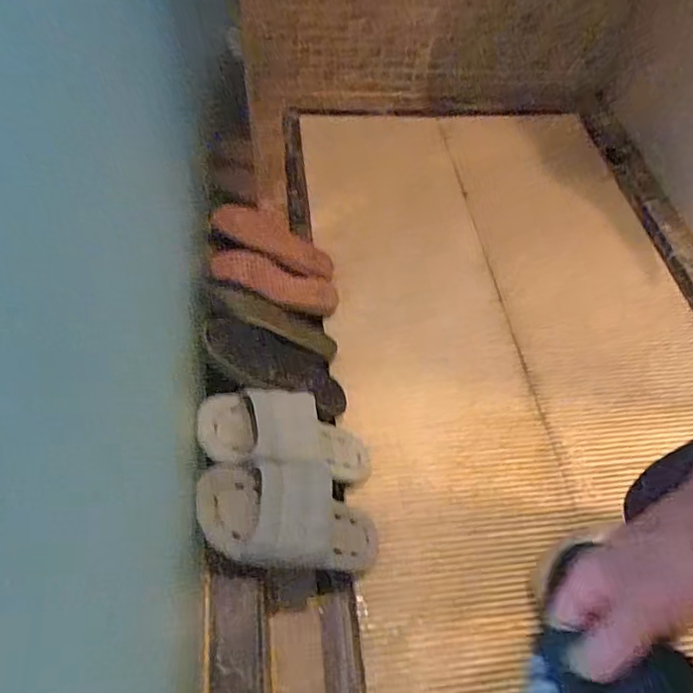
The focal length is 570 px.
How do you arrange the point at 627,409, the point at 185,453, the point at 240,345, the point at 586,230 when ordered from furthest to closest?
the point at 586,230, the point at 627,409, the point at 240,345, the point at 185,453

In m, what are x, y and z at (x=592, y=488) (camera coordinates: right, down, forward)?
(0.367, 0.212, 0.846)

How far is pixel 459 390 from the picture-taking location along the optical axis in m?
0.944

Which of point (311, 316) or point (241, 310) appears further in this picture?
point (311, 316)

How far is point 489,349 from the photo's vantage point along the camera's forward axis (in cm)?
100.5

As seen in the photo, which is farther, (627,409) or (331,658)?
(627,409)

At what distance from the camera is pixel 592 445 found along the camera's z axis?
0.894 metres

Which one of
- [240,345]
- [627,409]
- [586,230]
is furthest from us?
[586,230]

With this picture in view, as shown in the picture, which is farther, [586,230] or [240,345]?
[586,230]

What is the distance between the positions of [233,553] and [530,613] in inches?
15.43

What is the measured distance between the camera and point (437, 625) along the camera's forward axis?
710 mm

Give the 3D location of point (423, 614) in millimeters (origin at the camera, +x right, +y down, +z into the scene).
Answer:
(97, 337, 717)

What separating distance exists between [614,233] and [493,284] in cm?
32.1

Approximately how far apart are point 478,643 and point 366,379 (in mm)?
410

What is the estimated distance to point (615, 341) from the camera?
1040 millimetres

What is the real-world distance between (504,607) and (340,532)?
0.773ft

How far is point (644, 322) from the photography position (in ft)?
3.493

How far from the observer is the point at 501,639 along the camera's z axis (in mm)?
704

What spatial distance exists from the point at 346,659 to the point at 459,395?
1.409ft

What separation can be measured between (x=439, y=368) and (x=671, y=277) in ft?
1.772

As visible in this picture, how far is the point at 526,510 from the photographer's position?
0.820 meters

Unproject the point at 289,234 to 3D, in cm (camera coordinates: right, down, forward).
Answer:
(-10.2, -20.1, 102.5)

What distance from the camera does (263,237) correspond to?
0.999m
